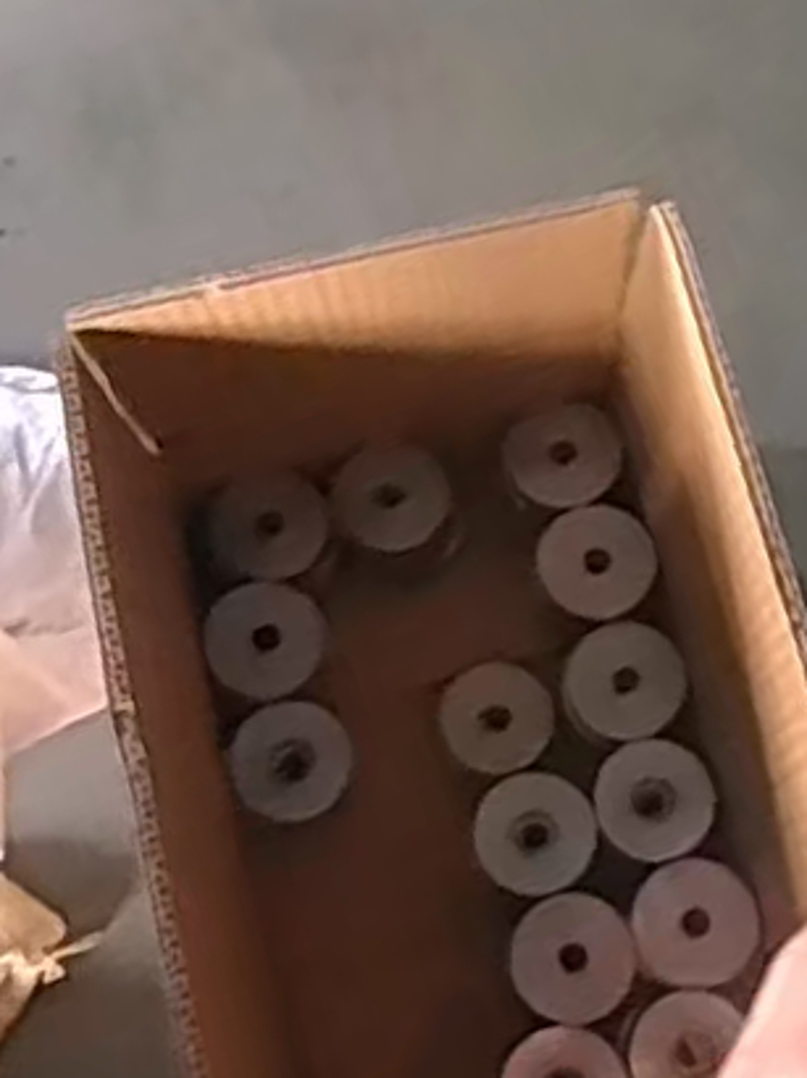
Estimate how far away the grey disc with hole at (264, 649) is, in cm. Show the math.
Edges: (203, 640), (326, 640)
True size ~ 5.0 cm
Size in pixels = 326 - 203 = 123 px
Focal length ~ 1530 px
Distance = focal length * true size / size in pixels = 1530 * 5.0 / 123 = 62.2 cm
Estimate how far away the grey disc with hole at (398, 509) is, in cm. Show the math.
Edges: (329, 500), (454, 500)
True size ~ 5.3 cm
Size in pixels = 454 - 329 = 125 px
Distance = focal length * true size / size in pixels = 1530 * 5.3 / 125 = 64.9 cm
